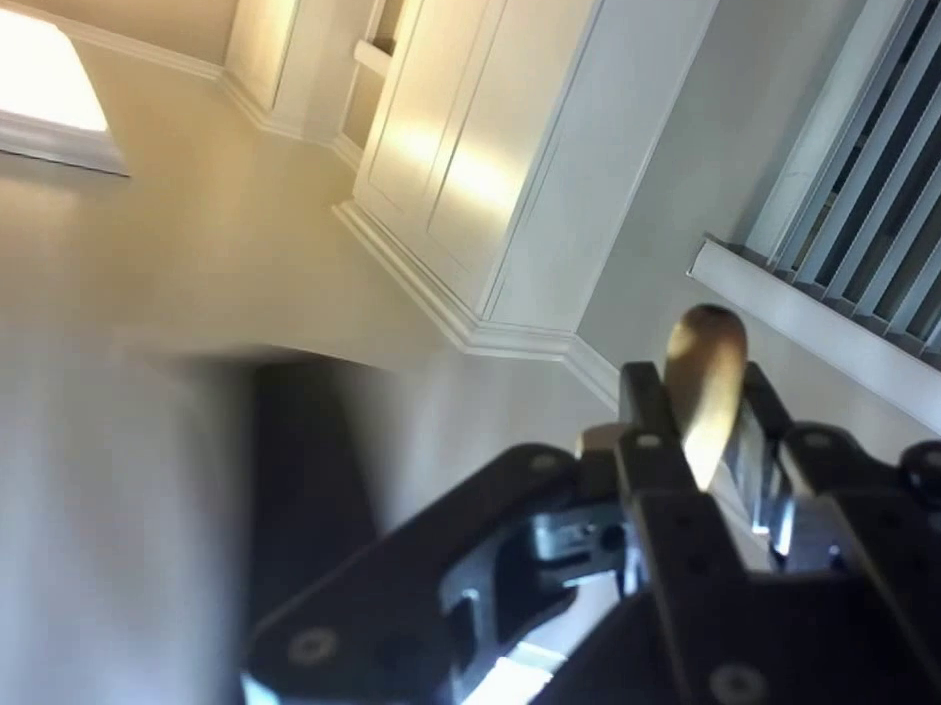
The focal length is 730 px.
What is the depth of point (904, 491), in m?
0.12
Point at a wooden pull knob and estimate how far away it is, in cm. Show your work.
Pixel: (708, 354)
Edge pixels: (667, 389), (741, 401)
Size in the image = √((741 - 667)² + (401 - 389)²) = 75 px
Real size ≈ 1.6 cm
Depth = focal length × real size / size in the image = 730 × 1.6 / 75 = 15.6 cm
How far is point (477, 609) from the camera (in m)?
0.10
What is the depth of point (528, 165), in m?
1.68
